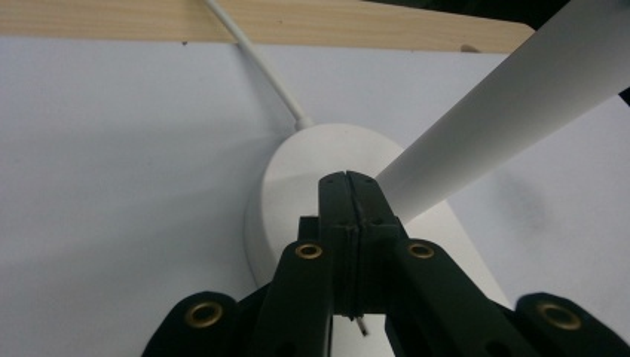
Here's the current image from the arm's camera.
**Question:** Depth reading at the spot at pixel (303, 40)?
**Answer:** about 0.269m

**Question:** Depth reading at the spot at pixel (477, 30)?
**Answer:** about 0.427m

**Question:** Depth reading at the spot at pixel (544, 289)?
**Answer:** about 0.210m

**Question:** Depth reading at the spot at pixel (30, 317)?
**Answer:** about 0.106m

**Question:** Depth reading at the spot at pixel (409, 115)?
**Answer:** about 0.241m

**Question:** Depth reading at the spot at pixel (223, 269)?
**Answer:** about 0.136m

